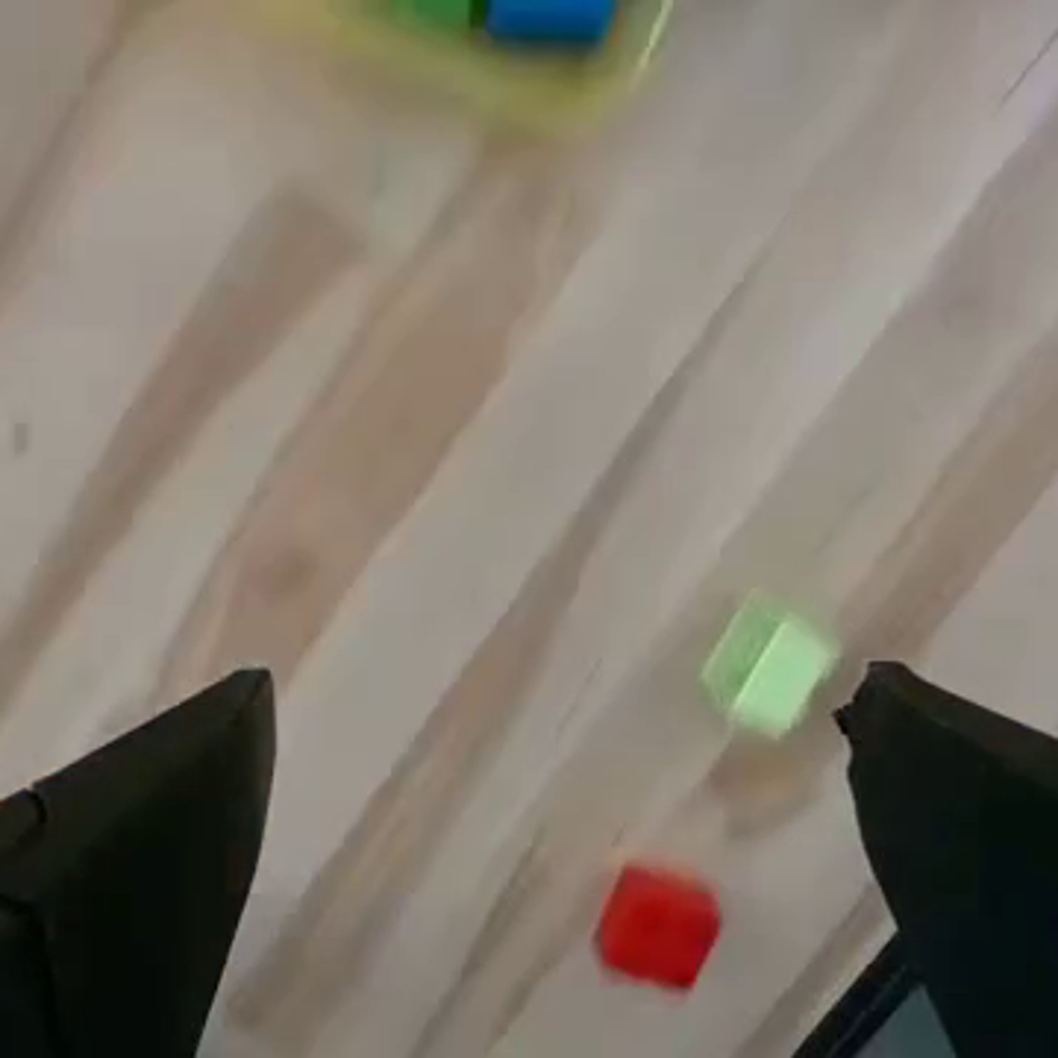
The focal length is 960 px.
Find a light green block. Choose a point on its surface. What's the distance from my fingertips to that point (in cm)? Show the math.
Where the fingertips would meet: pixel (557, 706), depth ≈ 11.0 cm
Light green block: pixel (771, 662), depth ≈ 28.3 cm
Forward = object depth − fingertip depth = 28.3 − 11.0 = 17.3 cm
Right of the fingertips ≈ 8.0 cm
Down from the fingertips ≈ 1.8 cm
Straight-line distance = √(forward² + right² + down²) = √(17.3² + 8.0² + 1.8²) = 19.1 cm
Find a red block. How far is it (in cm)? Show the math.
Location: (656, 924)
Edges: (600, 914), (715, 940)
Size in pixels = √((715 − 600)² + (940 − 914)²) = 118 px
True size ≈ 3.8 cm
Distance from the camera = focal length × true size ÷ size in pixels = 960 × 3.8 ÷ 118 = 30.9 cm
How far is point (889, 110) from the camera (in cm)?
28.0
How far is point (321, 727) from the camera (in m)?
0.31
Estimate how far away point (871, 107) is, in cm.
28.0
